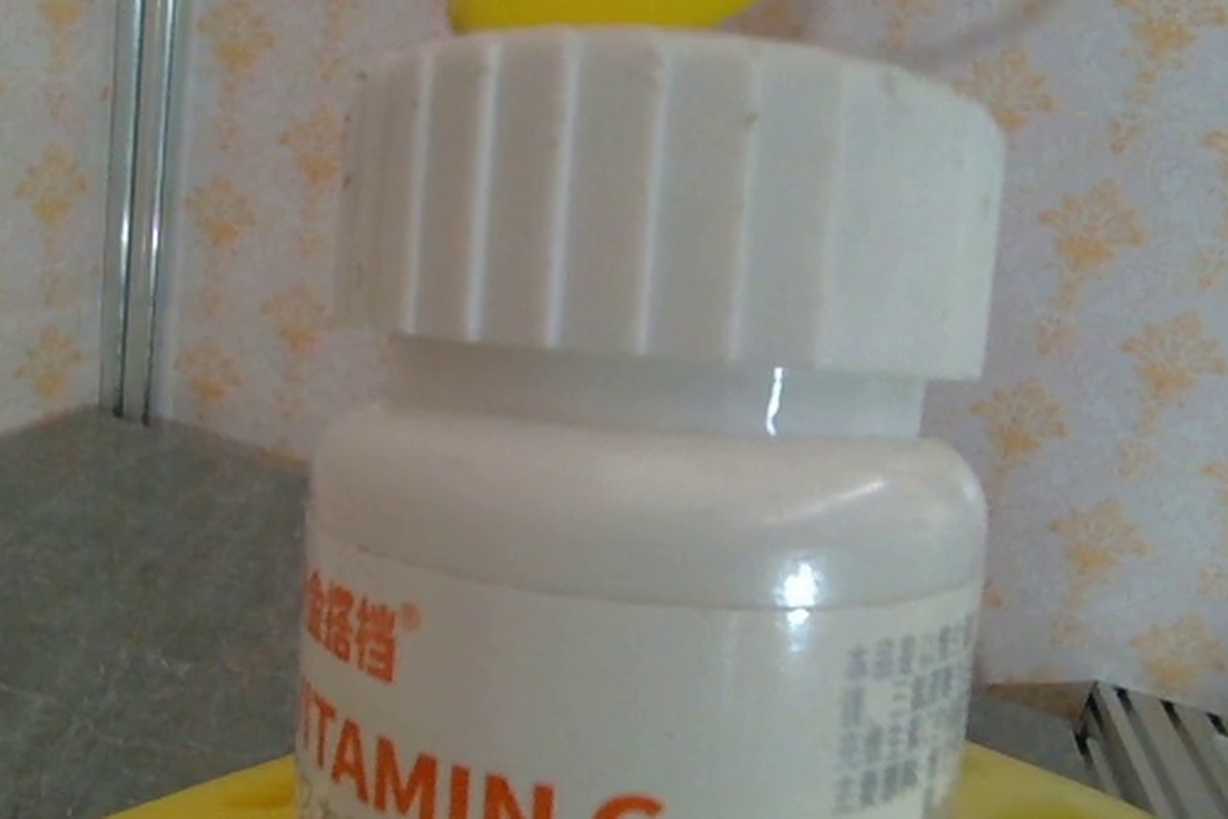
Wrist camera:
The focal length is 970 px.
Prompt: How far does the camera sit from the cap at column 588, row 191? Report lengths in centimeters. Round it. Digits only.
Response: 5

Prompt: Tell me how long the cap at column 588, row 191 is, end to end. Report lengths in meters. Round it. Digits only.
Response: 0.04

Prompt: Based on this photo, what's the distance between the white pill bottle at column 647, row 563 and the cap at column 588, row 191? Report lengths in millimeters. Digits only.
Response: 19

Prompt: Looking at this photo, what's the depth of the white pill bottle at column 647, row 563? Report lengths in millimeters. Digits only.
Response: 49

